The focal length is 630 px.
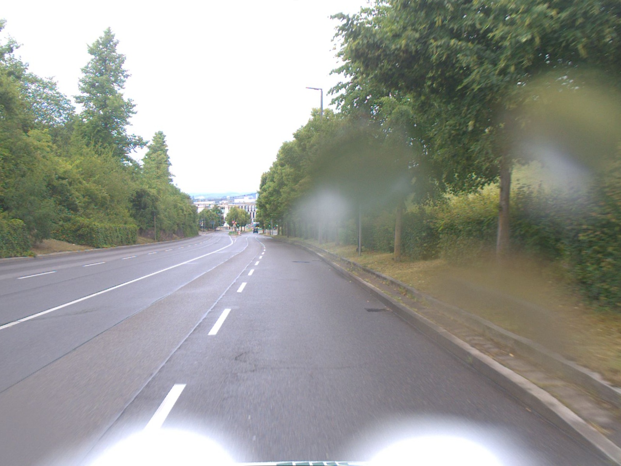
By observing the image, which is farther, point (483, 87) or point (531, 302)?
point (531, 302)

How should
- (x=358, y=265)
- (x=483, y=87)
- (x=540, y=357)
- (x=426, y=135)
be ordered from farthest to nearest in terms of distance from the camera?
(x=358, y=265)
(x=426, y=135)
(x=483, y=87)
(x=540, y=357)

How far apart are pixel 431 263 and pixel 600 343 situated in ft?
40.3

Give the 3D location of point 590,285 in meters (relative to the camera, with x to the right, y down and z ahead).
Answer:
(4.20, 0.74, 9.53)

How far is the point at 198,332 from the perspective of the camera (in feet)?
29.7

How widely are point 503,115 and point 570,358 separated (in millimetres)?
4289

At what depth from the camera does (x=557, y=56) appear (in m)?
8.70

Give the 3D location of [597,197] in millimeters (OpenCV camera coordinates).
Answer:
(3747, -437, 8290)

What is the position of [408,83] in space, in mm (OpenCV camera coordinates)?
(1699, -2480, 10924)

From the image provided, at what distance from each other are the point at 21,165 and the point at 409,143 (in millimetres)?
22419

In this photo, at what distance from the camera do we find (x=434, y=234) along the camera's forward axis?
1968cm

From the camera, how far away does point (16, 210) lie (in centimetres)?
3006

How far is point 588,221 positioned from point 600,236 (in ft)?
0.94

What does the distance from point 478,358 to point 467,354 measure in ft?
0.62

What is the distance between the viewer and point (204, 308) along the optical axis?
12.0m

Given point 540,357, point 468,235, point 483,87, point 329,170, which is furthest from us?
point 329,170

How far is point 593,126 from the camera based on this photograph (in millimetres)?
9694

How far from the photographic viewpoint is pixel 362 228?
3284 centimetres

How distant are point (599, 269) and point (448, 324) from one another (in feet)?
7.18

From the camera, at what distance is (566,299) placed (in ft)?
31.1

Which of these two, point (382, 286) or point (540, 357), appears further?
point (382, 286)

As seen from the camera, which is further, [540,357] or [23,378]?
[540,357]

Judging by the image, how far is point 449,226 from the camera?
16.0m
